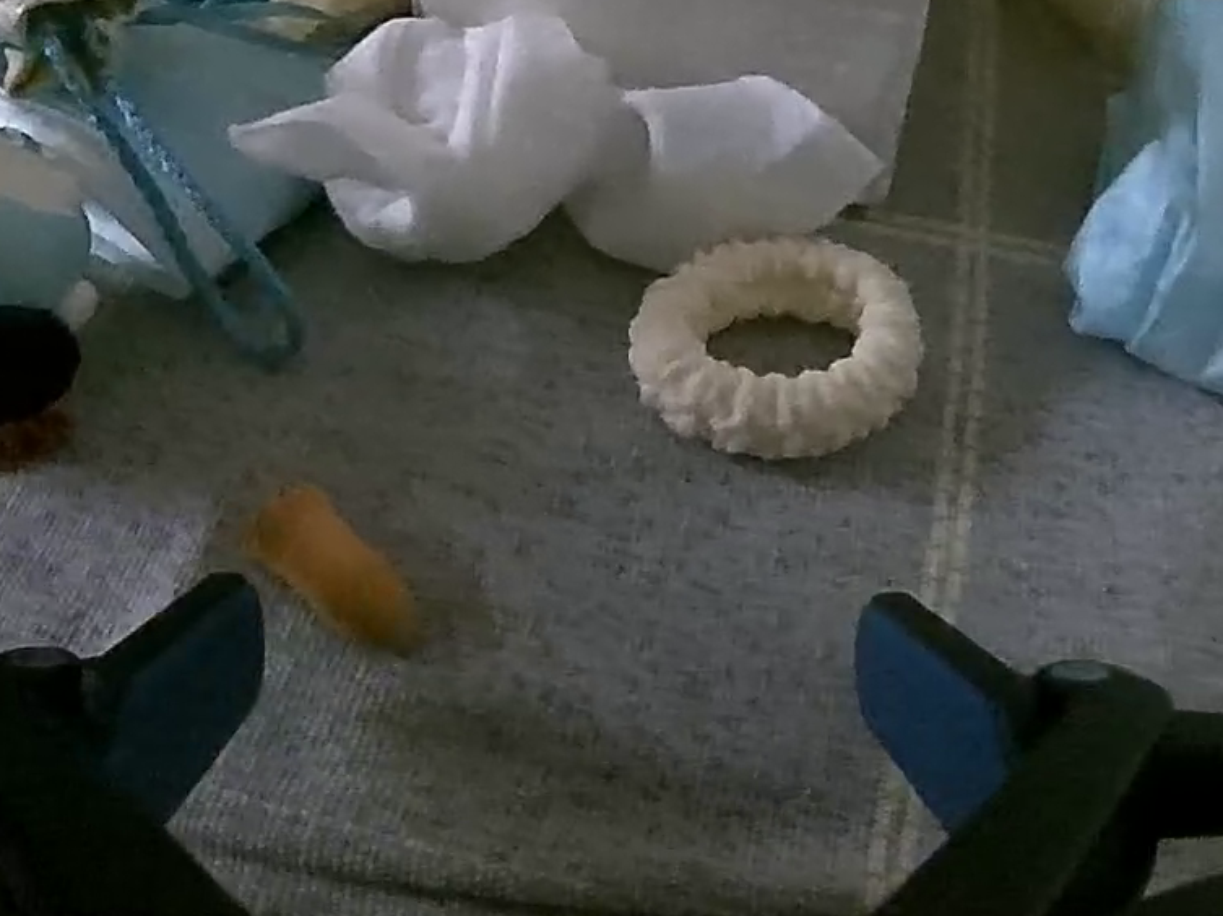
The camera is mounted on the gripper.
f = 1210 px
### Determine whether the cream scrunchie at (824, 283) is wider than 3 centimetres. True or false?
true

### Looking at this photo, what's the depth of the cream scrunchie at (824, 283), in cm? Tell me briefly.
It's roughly 20.2 centimetres from the lens.

